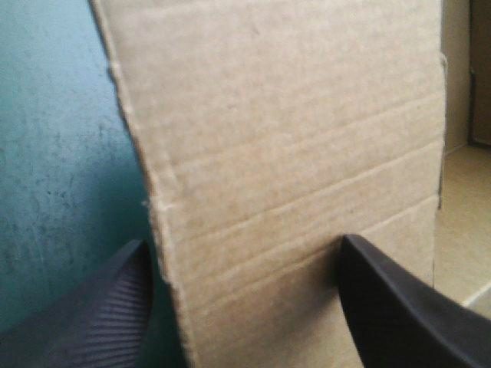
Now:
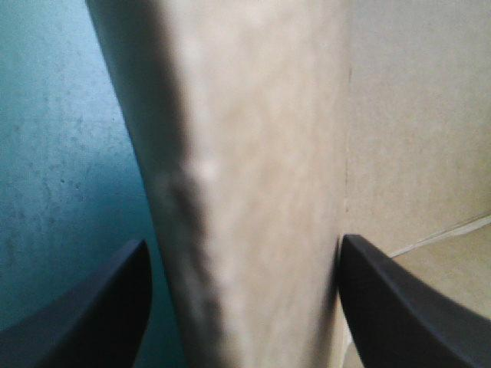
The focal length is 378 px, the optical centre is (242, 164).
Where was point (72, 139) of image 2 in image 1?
[53, 154]
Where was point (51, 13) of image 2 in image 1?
[20, 44]
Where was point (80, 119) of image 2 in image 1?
[58, 135]
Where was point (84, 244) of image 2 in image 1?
[76, 247]
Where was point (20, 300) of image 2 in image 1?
[23, 304]
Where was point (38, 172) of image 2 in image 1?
[26, 187]
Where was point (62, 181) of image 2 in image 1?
[48, 192]
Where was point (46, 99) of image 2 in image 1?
[24, 121]
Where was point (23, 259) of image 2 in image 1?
[21, 266]
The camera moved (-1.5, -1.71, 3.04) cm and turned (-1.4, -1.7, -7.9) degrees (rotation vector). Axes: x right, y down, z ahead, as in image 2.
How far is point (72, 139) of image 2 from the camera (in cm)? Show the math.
In image 1: (53, 154)
Lens distortion: small
With the camera's turn undone = (53, 154) rotated by (1.4, 1.7, 7.9) degrees = (70, 120)
Parallax in y = 120 - 139 = -19 px
Pixels from centre = 120 - 164 = -44 px
Depth = (focal length * move down - pixels from centre * move ahead) / parallax = (378 * (-1.71) - (-44) * 3.04) / (-19) = (-646.38 - (-133.76)) / (-19) = -512.62 / (-19) = 27.0 cm
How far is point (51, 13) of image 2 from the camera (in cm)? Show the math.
In image 1: (20, 44)
Lens distortion: small
With the camera's turn undone = (20, 44) rotated by (1.4, 1.7, 7.9) degrees = (52, 7)
Parallax in y = 7 - 13 = -6 px, too small to triangulate
Depth ~ 28.3 cm
